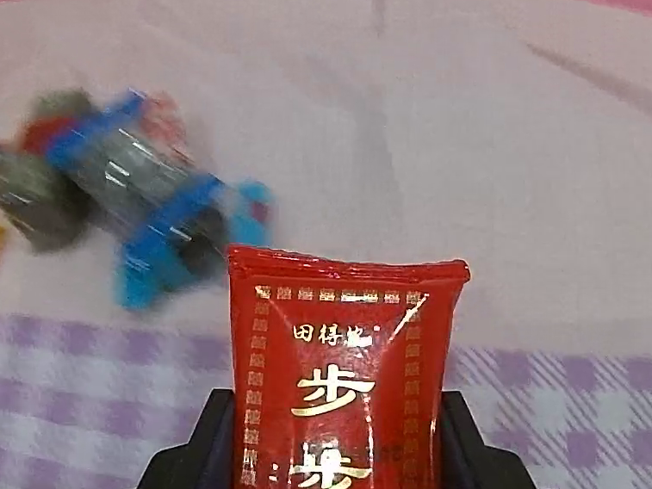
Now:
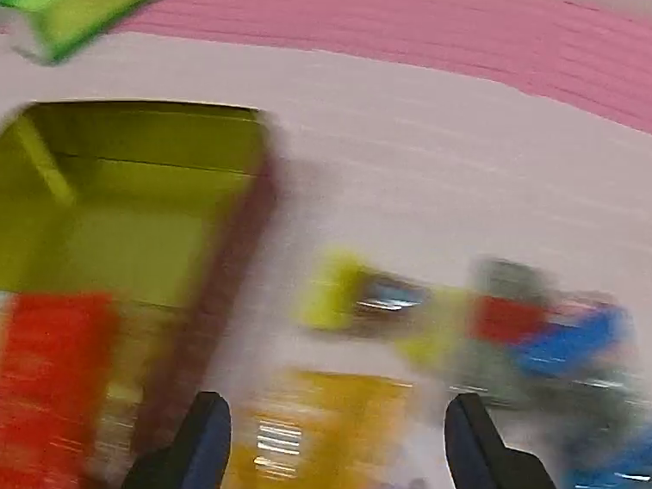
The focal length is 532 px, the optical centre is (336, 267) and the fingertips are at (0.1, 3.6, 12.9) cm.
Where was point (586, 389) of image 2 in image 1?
[109, 167]
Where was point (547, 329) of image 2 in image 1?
[72, 128]
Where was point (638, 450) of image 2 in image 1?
[175, 211]
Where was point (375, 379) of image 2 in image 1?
out of view
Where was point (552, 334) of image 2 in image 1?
[78, 131]
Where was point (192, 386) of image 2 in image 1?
out of view
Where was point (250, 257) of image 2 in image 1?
out of view
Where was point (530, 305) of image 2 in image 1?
[67, 117]
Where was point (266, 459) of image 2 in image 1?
out of view
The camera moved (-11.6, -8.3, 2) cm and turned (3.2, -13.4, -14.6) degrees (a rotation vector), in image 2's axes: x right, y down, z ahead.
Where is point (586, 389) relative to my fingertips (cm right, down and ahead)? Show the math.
In image 1: (109, 167)
Lens distortion: too large to triangulate
Estimated depth ≈ 16.3 cm
Right of the camera ≈ 8.5 cm
Down from the camera ≈ 4.1 cm
From the fingertips = (right, down, depth) − fingertips = (8.5, 4.1, 16.3) − (0.1, 3.6, 12.9) = (8.4, 0.5, 3.4) cm
Between the fingers? no
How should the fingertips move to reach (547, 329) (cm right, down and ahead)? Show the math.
In image 1: (72, 128)
Lens distortion: too large to triangulate
Estimated depth ≈ 18.0 cm
Right of the camera ≈ 7.6 cm
Down from the camera ≈ 2.2 cm
From the fingertips = (right, down, depth) − fingertips = (7.6, 2.2, 18.0) − (0.1, 3.6, 12.9) = (7.5, -1.4, 5.1) cm
Between the fingers? no
